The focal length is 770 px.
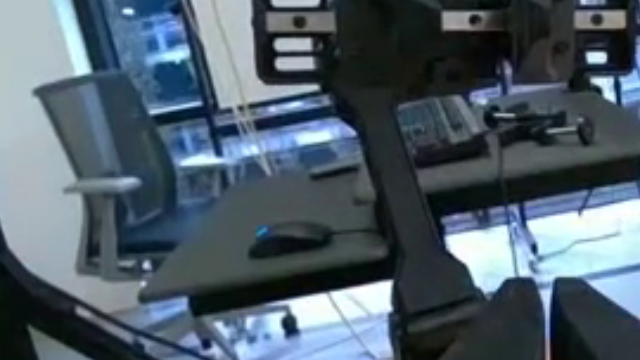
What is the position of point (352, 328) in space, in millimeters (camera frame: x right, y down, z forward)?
(135, 573, 3011)

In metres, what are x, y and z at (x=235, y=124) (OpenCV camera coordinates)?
(-0.346, -0.244, 3.504)

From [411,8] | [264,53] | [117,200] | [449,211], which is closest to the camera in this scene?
[411,8]

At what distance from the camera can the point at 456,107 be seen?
132.4 centimetres

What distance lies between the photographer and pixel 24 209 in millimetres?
3585

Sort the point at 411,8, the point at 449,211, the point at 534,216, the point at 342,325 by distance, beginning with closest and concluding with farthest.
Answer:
1. the point at 411,8
2. the point at 449,211
3. the point at 342,325
4. the point at 534,216

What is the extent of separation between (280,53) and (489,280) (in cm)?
282.5

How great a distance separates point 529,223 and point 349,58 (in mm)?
3337

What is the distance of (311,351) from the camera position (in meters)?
2.943

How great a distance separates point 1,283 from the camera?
69.1cm

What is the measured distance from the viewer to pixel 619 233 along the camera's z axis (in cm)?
326.1

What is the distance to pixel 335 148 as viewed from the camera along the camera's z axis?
342.8 centimetres

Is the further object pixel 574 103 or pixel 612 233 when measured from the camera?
pixel 612 233

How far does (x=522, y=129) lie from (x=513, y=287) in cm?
112.6

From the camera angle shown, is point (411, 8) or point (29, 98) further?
point (29, 98)

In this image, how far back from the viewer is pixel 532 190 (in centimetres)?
105.5

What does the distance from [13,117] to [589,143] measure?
2975 millimetres

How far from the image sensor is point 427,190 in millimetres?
1074

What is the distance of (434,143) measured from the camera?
1166mm

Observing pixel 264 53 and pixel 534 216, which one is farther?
pixel 534 216

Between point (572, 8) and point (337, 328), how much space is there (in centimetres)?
283.5

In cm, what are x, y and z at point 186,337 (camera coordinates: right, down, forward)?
(-49.6, 61.1, 314.0)

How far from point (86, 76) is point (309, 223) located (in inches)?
82.71
